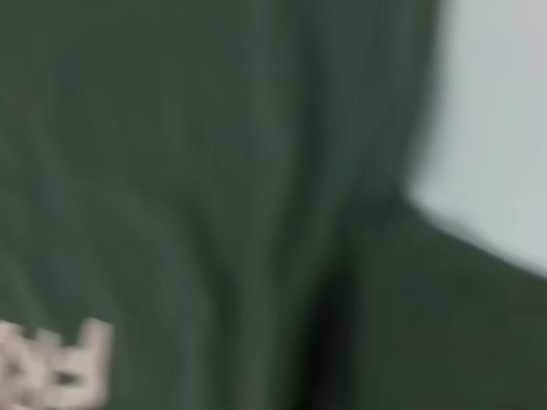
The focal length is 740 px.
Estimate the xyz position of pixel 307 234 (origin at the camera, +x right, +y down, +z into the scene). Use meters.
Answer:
(0.016, 0.014, 0.347)

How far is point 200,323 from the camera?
14.20 inches

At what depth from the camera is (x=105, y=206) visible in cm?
43.7

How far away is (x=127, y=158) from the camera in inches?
17.52

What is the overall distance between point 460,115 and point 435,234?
56 millimetres

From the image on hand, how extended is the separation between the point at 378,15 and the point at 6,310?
276 millimetres

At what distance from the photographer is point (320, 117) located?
37.4cm

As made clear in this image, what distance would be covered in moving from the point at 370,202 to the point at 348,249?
0.02 m

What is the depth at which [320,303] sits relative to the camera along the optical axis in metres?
0.33

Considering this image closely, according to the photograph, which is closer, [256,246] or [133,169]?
[256,246]

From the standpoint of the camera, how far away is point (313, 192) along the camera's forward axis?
355mm

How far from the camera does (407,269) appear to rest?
31.9cm

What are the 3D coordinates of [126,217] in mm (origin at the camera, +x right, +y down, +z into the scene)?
(-84, 7, 423)

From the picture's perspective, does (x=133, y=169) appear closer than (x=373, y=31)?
No

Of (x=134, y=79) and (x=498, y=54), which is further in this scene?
(x=134, y=79)

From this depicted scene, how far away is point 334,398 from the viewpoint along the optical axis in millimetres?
311

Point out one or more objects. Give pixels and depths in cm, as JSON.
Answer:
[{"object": "shirt", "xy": [185, 153], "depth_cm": 41.8}]

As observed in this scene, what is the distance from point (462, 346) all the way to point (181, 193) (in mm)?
178
